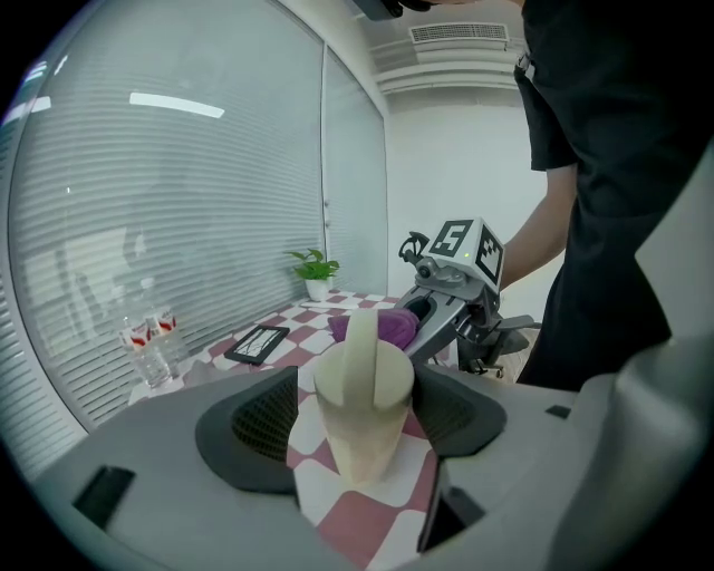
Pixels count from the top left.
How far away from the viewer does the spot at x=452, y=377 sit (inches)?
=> Somewhere near 2.6in.
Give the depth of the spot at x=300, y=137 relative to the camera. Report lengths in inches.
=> It's about 23.5in away.
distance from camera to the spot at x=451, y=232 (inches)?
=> It's 7.4in away.
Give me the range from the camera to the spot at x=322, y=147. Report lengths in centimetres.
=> Its depth is about 72.3cm.
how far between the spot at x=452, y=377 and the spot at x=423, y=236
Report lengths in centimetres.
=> Around 84.6cm.
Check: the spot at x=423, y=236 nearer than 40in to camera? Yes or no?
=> yes
